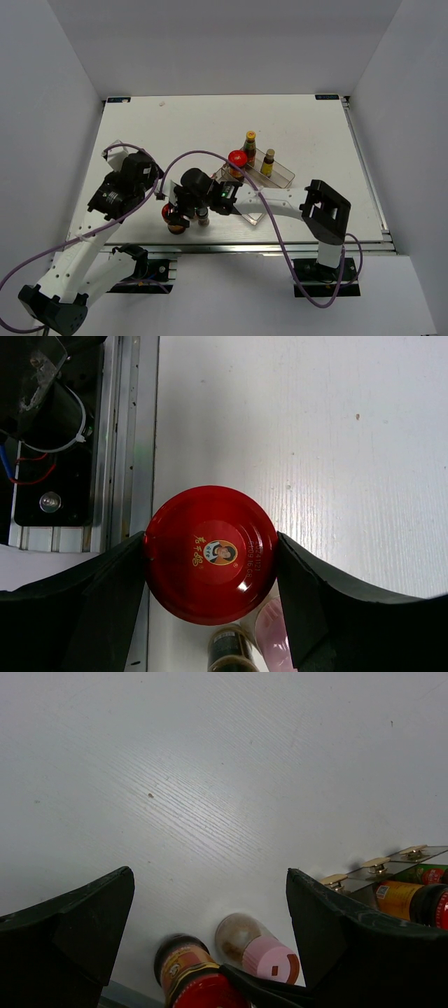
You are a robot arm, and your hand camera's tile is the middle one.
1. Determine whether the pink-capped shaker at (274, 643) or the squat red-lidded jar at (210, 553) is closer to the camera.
The squat red-lidded jar.
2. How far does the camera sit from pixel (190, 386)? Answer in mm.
282 mm.
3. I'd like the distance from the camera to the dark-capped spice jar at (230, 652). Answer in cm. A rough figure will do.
19 cm.
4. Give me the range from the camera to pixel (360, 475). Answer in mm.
273 mm.
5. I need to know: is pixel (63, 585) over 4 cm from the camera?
Yes.
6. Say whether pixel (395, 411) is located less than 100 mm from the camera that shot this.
No.
